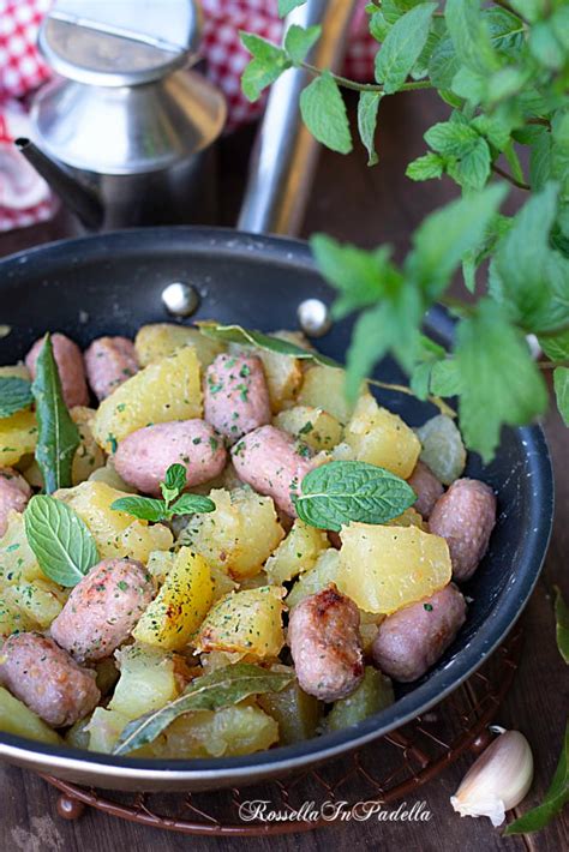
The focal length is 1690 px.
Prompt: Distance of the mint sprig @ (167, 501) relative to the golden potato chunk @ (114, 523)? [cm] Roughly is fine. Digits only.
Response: 2

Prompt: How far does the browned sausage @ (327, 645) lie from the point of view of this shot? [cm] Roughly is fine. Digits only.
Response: 61

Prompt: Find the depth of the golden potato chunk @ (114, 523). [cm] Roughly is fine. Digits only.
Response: 66

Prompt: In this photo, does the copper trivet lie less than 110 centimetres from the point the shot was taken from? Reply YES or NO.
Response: YES

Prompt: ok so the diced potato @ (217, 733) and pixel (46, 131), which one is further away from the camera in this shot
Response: pixel (46, 131)

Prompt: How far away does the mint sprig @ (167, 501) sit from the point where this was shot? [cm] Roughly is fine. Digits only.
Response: 66

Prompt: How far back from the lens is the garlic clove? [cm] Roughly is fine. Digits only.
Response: 65

